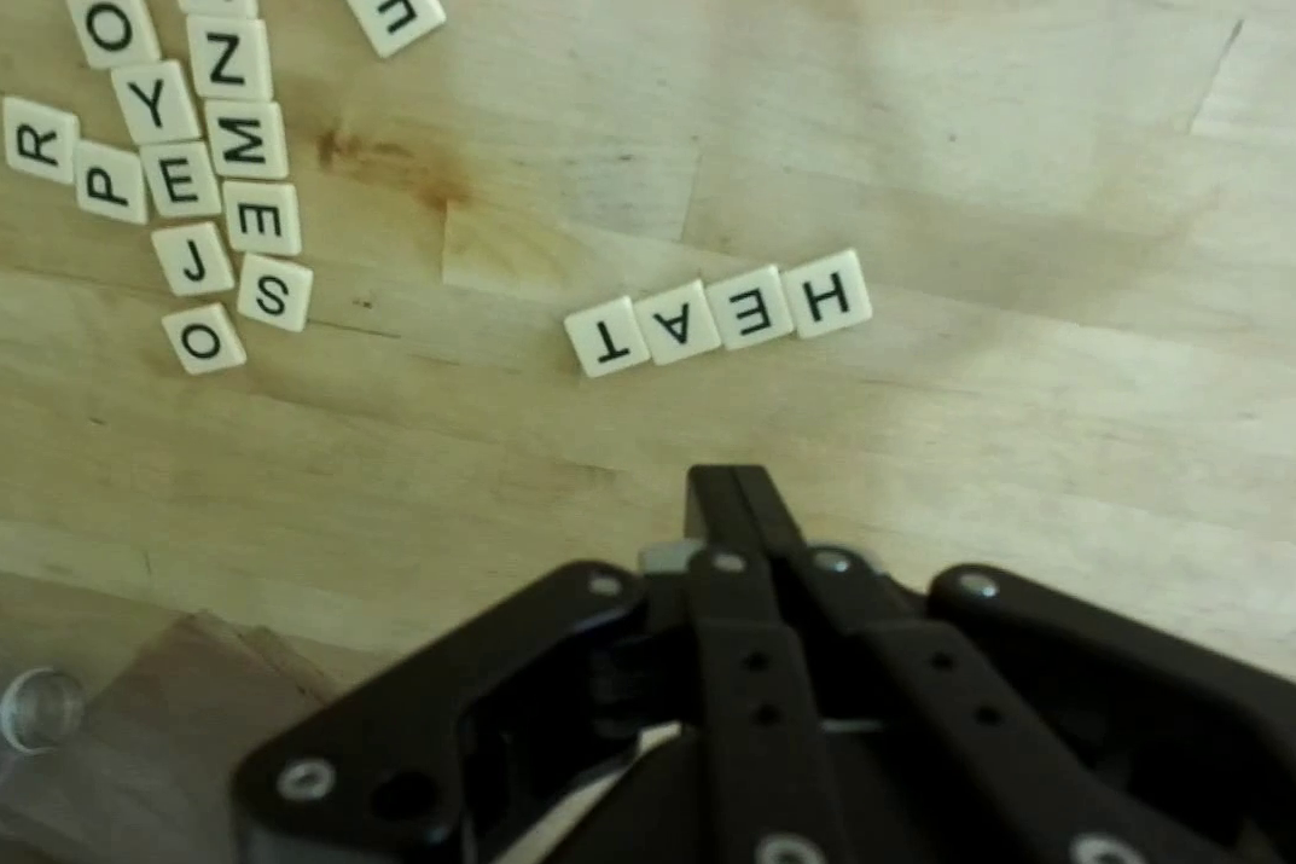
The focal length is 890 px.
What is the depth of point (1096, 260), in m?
0.214
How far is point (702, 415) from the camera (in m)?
0.249
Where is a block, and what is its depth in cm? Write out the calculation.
Position in the image: (42, 131)
Opposite edges: (4, 131), (74, 150)
Apparent size = √((74 - 4)² + (150 - 131)²) = 73 px
Actual size ≈ 1.9 cm
Distance = focal length × actual size / apparent size = 890 × 1.9 / 73 = 23.2 cm
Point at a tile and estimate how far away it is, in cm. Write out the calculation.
Position in the image: (745, 300)
Opposite edges: (715, 320), (785, 297)
Apparent size = √((785 - 715)² + (320 - 297)²) = 74 px
Actual size ≈ 1.9 cm
Distance = focal length × actual size / apparent size = 890 × 1.9 / 74 = 22.9 cm
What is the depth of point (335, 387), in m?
0.260
